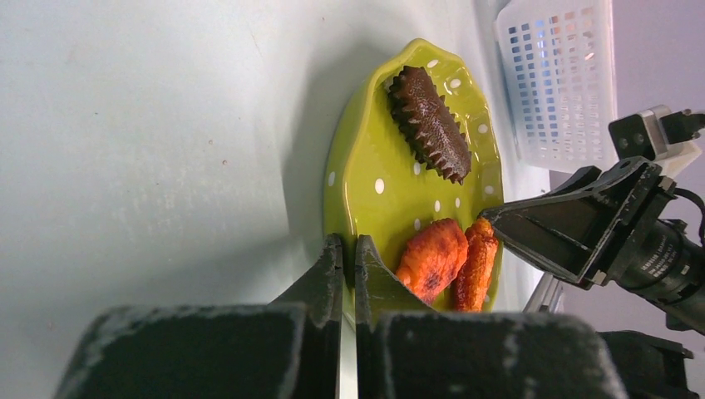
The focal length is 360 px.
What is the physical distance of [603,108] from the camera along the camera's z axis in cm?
35.8

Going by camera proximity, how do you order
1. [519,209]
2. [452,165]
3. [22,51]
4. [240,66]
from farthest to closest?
[519,209]
[452,165]
[240,66]
[22,51]

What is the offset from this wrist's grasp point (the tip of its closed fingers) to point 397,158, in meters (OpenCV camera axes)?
(0.025, -0.042, 0.045)

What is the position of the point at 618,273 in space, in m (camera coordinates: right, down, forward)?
(0.184, 0.052, 0.247)

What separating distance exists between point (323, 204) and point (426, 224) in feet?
0.281

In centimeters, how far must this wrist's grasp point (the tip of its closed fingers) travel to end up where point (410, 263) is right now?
4.1

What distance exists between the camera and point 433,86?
0.188 m

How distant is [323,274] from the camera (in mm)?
100

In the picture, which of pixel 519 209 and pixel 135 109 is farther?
pixel 519 209

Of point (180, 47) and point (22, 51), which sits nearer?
point (22, 51)

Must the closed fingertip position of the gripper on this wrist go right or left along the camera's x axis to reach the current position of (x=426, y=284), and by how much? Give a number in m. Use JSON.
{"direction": "right", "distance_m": 0.037}

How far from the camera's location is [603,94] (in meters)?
0.350

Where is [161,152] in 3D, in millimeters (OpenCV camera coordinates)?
(-57, -14, 105)

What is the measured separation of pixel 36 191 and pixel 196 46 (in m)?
0.062

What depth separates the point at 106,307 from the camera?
0.303 ft

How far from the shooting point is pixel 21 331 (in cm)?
7.9

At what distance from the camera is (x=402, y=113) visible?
18.2 centimetres

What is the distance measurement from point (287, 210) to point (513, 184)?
379mm

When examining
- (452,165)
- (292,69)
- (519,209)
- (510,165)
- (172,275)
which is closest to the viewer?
(172,275)

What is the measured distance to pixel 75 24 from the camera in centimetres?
8.9

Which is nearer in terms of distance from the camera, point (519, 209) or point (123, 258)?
point (123, 258)

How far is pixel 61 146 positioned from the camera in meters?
0.086

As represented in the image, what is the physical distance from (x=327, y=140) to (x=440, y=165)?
0.228 ft

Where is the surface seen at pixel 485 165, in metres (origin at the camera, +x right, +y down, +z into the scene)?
(0.102, -0.027, 0.278)

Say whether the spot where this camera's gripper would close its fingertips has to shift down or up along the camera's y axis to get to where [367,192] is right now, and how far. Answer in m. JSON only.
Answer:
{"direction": "up", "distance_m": 0.023}

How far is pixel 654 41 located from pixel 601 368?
784mm

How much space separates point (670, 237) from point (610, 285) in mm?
514
